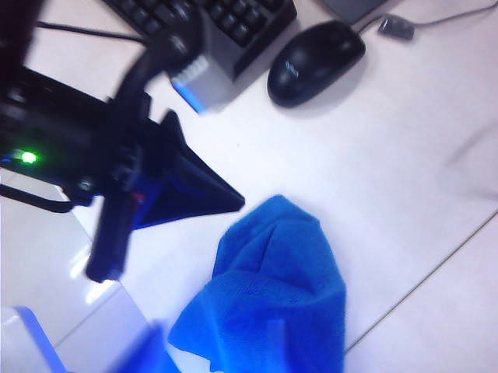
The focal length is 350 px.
Would you say the black mouse is less than 70 centimetres from the gripper's fingertips?
Answer: yes
how much further does the gripper need to advance to be level with the keyboard at (243,27)
In centimeters, please.
Answer: 34.1 centimetres
